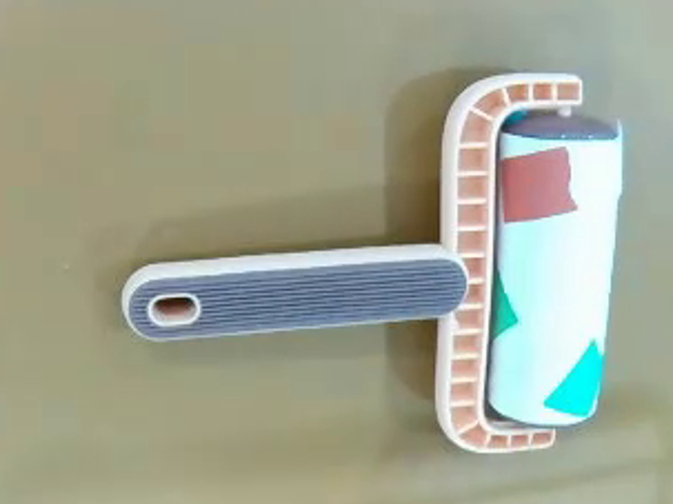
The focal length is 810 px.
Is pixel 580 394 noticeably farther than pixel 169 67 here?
Yes

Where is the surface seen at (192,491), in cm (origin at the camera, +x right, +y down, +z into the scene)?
(-5.3, 8.9, 28.6)

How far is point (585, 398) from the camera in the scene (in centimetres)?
28.4

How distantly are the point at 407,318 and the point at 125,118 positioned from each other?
0.374 feet

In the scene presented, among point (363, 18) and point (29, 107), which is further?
point (363, 18)

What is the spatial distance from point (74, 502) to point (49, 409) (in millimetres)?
39

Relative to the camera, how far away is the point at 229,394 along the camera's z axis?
280 millimetres

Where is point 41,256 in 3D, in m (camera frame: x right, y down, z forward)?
(-0.096, 0.000, 0.250)

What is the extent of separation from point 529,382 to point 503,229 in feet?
0.182

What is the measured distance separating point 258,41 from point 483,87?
0.245 feet

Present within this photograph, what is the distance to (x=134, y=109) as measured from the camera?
248mm

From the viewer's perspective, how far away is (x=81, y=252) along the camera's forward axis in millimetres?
253

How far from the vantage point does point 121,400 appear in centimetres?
27.0

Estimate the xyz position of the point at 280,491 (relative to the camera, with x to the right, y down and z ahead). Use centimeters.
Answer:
(-2.0, 9.1, 29.6)

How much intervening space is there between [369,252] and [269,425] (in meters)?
0.076

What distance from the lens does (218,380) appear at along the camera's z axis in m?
0.278

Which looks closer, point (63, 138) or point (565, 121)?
point (63, 138)

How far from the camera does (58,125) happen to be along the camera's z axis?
24.2cm

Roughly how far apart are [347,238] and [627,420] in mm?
158

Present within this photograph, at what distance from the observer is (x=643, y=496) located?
35.1 centimetres

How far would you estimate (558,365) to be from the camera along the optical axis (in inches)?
10.86
